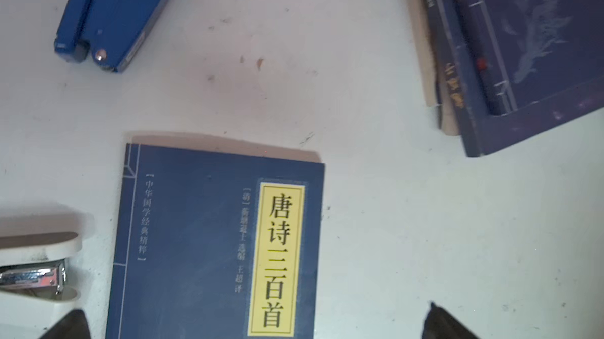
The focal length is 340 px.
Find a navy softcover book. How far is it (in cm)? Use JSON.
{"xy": [215, 257], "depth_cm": 21.5}
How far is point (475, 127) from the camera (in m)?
0.218
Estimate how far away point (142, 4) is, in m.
0.192
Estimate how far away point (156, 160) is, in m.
0.210
